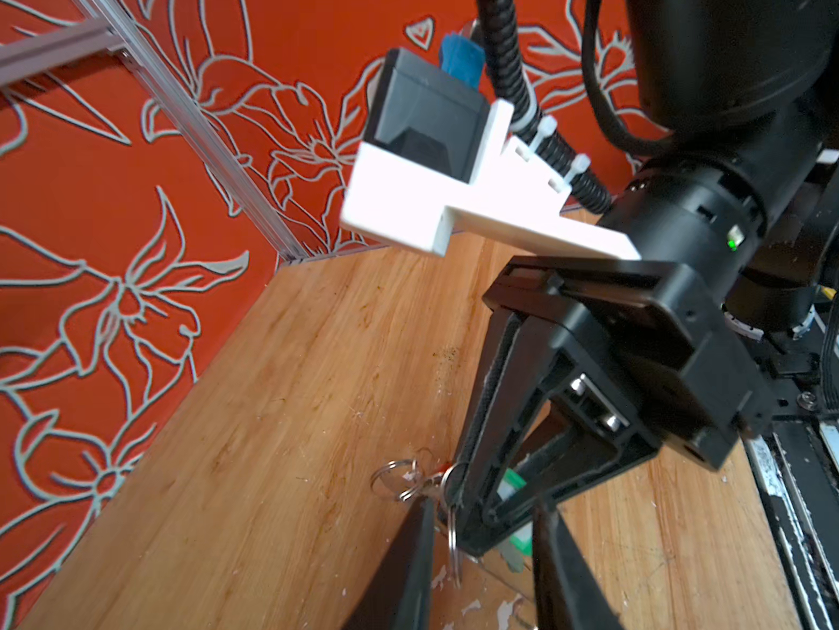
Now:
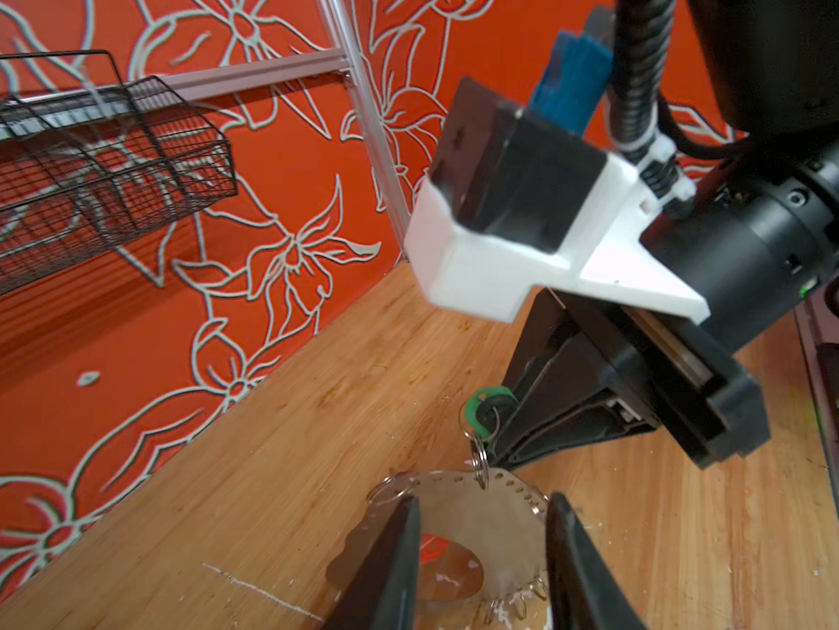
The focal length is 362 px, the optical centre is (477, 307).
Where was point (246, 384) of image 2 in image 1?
[118, 473]
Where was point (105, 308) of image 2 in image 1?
out of view
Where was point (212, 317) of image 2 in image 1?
[32, 415]
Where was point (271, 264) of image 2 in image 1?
[99, 323]
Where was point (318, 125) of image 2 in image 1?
[105, 128]
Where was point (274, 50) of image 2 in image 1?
out of view
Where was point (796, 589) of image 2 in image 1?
[710, 501]
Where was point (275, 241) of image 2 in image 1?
[95, 293]
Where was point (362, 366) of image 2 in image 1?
[257, 406]
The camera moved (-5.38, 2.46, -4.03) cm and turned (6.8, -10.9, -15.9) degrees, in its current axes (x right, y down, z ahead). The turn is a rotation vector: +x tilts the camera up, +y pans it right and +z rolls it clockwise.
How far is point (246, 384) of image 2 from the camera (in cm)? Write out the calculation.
Match in image 1: (118, 473)
Lens distortion: small, but non-square pixels can throw off triangulation
Depth ≈ 61.0 cm
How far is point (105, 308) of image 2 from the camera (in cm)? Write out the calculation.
Match in image 1: out of view, so can't triangulate
Depth ≈ 45.6 cm
